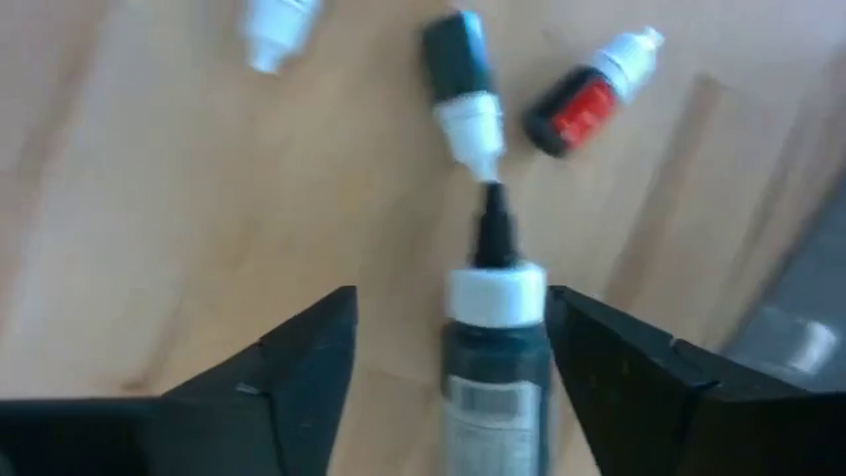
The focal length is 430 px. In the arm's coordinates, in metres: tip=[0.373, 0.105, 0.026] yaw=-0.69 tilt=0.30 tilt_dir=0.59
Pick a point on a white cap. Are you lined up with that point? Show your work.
White cap: at (497, 296)
Going straight down, the gripper lands at: (455, 297)
Offset right in the picture ≈ 0.010 m
Offset up in the picture ≈ 0.002 m
Picture right, in the arm's axes = (cos(yaw), sin(yaw)) = (cos(-0.69), sin(-0.69)) = (0.771, -0.637)
Picture up, in the arm's axes = (-sin(yaw), cos(yaw)) = (0.637, 0.771)
Move = offset right × picture right + offset up × picture up = 0.010 × (0.771, -0.637) + 0.002 × (0.637, 0.771) = (0.009, -0.005) m
New position = tip + move = (0.373, 0.105) + (0.009, -0.005) = (0.382, 0.100) m
Length of the move = √(0.009² + (-0.005)²) = 0.010 m
Lined up (within 0.02 m)? 0.010 < 0.02, so yes
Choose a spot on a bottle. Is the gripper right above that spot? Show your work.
Bottle: at (565, 118)
Going straight down, the gripper lands at: (455, 297)
Offset right in the picture ≈ 0.033 m
Offset up in the picture ≈ 0.052 m
Picture right, in the arm's axes = (cos(yaw), sin(yaw)) = (cos(-0.69), sin(-0.69)) = (0.771, -0.637)
Picture up, in the arm's axes = (-sin(yaw), cos(yaw)) = (0.637, 0.771)
Move = offset right × picture right + offset up × picture up = 0.033 × (0.771, -0.637) + 0.052 × (0.637, 0.771) = (0.059, 0.019) m
New position = tip + move = (0.373, 0.105) + (0.059, 0.019) = (0.432, 0.124) m
Length of the move = √(0.059² + 0.019²) = 0.062 m
Lined up (within 0.02 m)? 0.062 ≥ 0.02, so no
